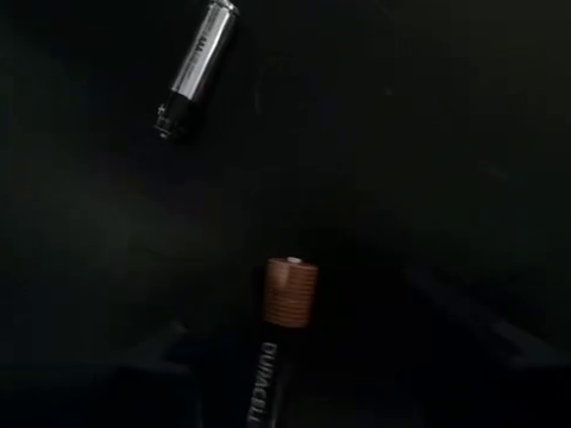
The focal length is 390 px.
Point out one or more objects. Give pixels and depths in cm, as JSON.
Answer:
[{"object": "silver battery", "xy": [198, 64], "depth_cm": 10.5}]

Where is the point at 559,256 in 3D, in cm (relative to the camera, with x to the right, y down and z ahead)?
(6.9, 1.1, 9.7)

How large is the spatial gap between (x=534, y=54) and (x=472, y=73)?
0.64 inches

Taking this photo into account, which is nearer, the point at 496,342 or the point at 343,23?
the point at 496,342

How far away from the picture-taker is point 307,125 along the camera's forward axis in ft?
0.342

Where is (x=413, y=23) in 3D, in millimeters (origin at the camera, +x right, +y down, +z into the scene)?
(34, -51, 102)

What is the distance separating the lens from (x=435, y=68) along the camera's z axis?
101 mm

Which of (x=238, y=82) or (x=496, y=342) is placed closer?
(x=496, y=342)

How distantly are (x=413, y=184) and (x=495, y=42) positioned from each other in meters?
0.043

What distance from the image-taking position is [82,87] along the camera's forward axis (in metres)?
0.111

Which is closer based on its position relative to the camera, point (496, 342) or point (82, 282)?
point (496, 342)

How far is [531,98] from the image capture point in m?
0.099

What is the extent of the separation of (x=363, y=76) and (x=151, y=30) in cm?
6.1

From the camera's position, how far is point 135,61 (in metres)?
0.109

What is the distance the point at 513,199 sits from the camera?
0.323ft

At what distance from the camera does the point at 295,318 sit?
0.316 ft

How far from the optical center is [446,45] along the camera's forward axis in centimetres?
10.1
